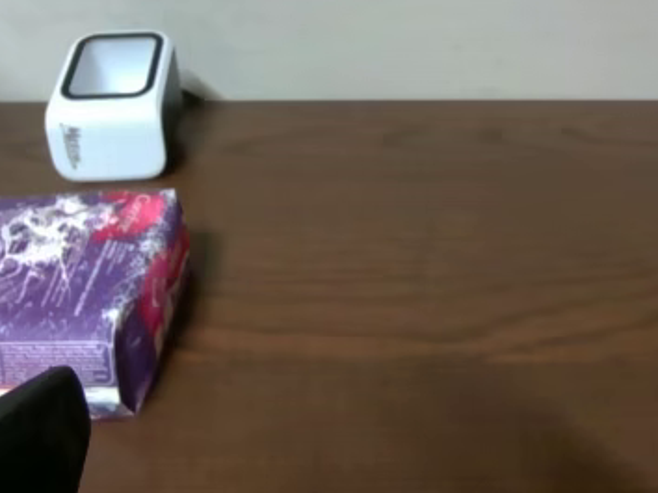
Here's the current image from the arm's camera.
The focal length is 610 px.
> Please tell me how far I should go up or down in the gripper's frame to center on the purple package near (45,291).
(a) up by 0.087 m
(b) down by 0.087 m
b
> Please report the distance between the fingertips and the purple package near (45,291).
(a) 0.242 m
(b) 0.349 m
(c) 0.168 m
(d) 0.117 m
a
